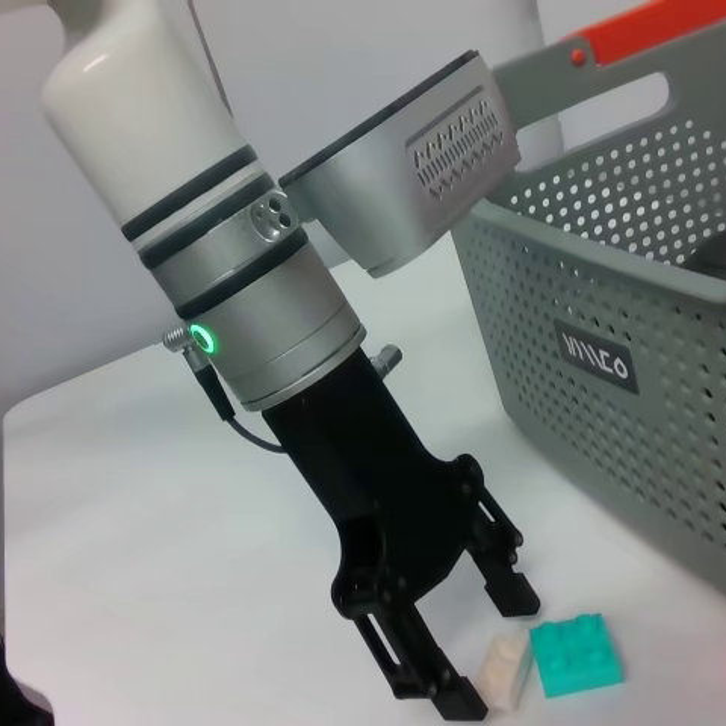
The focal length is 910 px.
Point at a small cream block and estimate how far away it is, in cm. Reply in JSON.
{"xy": [502, 670], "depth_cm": 38.7}
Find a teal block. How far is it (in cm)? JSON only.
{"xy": [577, 654], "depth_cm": 38.0}
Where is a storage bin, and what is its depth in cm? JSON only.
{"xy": [688, 348], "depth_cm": 32.4}
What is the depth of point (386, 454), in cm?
35.1
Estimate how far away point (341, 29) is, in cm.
86.4
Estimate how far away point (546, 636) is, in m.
0.392
